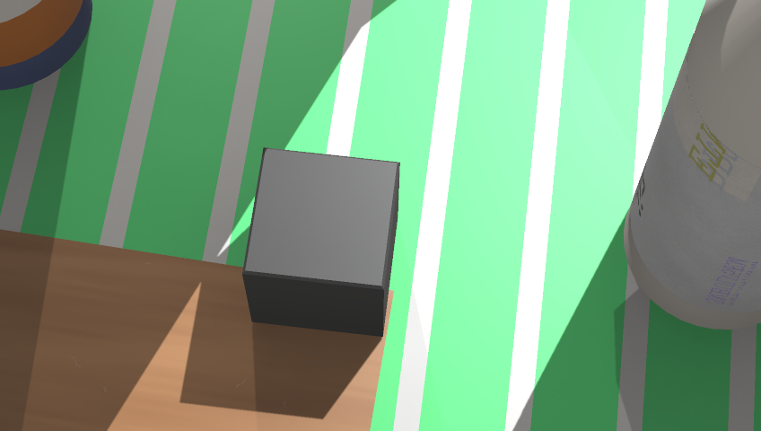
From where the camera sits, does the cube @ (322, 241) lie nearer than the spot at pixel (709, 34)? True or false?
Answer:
false
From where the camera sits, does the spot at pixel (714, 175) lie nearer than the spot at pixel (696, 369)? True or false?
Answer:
true
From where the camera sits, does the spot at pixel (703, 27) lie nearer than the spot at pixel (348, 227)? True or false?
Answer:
true
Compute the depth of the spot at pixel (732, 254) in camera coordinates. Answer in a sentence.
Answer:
The spot at pixel (732, 254) appears at a camera distance of 0.427 m.
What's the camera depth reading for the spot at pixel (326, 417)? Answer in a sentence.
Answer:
The z-distance from the camera to the spot at pixel (326, 417) is 0.465 m.
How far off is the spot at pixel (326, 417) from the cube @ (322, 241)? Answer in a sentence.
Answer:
The Euclidean distance from the cube @ (322, 241) to the spot at pixel (326, 417) measures 0.058 m.
